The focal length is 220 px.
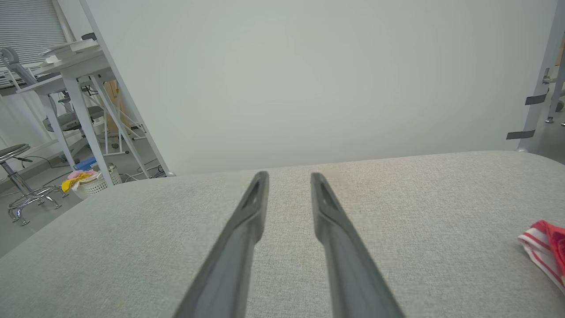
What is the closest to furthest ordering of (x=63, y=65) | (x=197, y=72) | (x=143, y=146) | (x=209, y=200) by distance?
(x=209, y=200)
(x=197, y=72)
(x=63, y=65)
(x=143, y=146)

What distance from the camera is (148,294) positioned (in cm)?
25.2

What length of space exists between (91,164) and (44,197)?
475 millimetres

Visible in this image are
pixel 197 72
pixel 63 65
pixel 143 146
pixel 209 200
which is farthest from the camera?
pixel 143 146

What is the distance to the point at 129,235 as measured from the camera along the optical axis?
1.179 feet

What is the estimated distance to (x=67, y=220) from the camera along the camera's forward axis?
0.467 metres

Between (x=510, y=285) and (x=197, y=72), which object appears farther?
(x=197, y=72)

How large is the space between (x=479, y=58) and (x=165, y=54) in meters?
0.825

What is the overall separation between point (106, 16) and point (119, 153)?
1.934 m

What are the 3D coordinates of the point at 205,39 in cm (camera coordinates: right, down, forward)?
(-20.9, -32.8, 59.3)

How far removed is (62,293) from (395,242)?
44.5cm

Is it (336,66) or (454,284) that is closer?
(454,284)

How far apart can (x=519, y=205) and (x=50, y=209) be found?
7.320 ft

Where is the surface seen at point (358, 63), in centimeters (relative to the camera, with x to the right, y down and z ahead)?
(19.4, -23.7, 53.7)

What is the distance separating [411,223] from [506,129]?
1.712 ft

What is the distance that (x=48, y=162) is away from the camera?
7.472ft

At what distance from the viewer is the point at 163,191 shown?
1.577 ft

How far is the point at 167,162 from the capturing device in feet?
2.859

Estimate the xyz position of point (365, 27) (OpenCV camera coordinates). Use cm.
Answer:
(19.5, -30.5, 49.6)

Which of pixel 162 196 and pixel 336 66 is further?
pixel 336 66

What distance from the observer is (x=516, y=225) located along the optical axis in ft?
0.764

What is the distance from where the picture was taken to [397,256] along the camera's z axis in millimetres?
230

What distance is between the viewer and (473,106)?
1.725 ft
